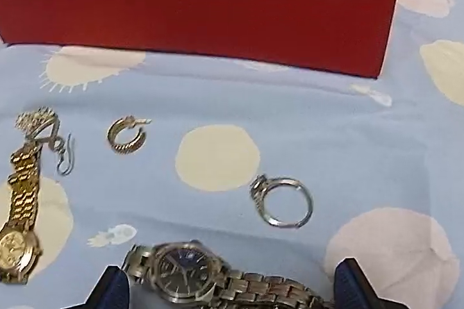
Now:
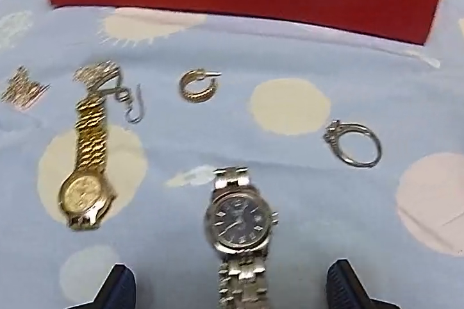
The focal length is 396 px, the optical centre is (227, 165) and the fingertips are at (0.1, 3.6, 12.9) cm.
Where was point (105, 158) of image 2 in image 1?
[34, 213]
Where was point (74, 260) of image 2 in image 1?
out of view
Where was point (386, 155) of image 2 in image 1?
[317, 213]
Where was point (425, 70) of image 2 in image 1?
[374, 110]
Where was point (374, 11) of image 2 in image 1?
[322, 44]
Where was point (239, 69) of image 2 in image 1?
[170, 116]
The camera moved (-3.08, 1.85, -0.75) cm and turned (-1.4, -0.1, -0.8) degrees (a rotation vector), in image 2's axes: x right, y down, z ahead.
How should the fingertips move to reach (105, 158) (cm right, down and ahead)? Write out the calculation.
In image 1: (34, 213)
Lens distortion: too large to triangulate
Depth: about 16.3 cm
Right of the camera: about -5.2 cm
Down from the camera: about -0.3 cm
From the fingertips = (right, down, depth) - fingertips = (-5.2, -0.3, 16.3) - (0.1, 3.6, 12.9) = (-5.3, -3.9, 3.4) cm
Between the fingers? no
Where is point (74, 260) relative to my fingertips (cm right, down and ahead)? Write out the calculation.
In image 1: out of view, so can't triangulate
Depth: about 14.0 cm
Right of the camera: about -5.9 cm
Down from the camera: about 3.7 cm
From the fingertips = (right, down, depth) - fingertips = (-5.9, 3.7, 14.0) - (0.1, 3.6, 12.9) = (-6.0, 0.1, 1.1) cm
Between the fingers? no
